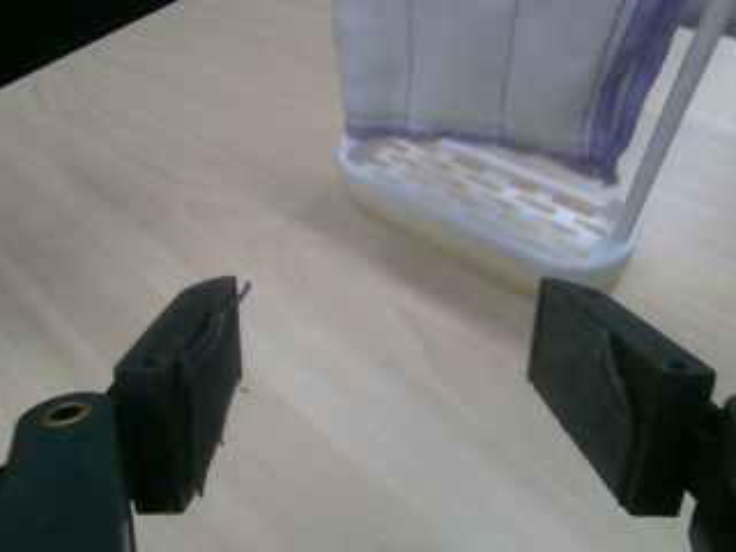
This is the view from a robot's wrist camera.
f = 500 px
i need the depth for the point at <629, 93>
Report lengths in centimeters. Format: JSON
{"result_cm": 17.5}
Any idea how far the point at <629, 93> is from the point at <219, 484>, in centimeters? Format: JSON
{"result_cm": 21.2}
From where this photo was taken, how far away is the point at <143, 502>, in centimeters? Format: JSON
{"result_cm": 6.8}
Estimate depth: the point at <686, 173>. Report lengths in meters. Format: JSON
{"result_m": 0.292}
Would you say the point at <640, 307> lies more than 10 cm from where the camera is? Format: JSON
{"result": true}
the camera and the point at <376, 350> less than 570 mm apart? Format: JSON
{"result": true}
